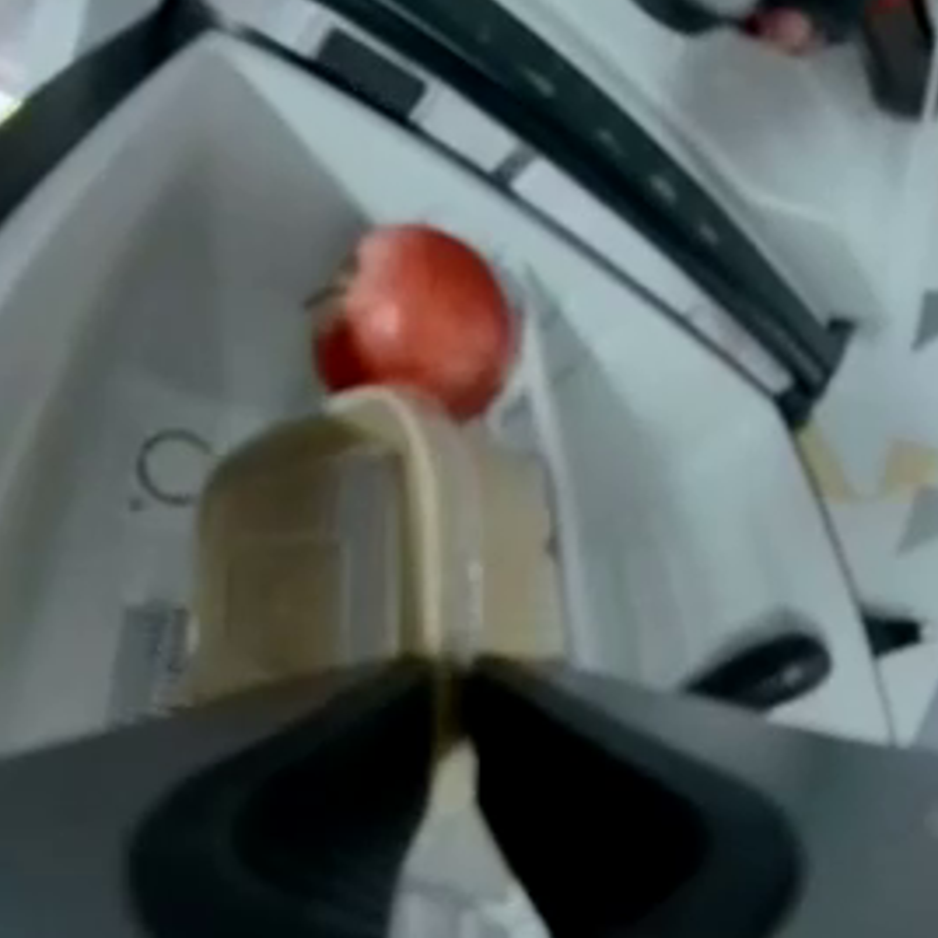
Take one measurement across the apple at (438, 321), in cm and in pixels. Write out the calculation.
True size ≈ 7.1 cm
Edge pixels: (332, 296), (520, 341)
Size in pixels = √((520 - 332)² + (341 - 296)²) = 193 px
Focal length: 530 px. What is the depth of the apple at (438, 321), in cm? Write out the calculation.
Distance = focal length · true size / size in pixels = 530 · 7.1 / 193 = 19.5 cm
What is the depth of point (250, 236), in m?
0.23
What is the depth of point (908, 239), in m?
0.31
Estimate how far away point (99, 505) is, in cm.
24.7
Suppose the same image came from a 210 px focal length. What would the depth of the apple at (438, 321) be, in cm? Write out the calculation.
Distance = focal length · true size / size in pixels = 210 · 7.1 / 193 = 7.7 cm
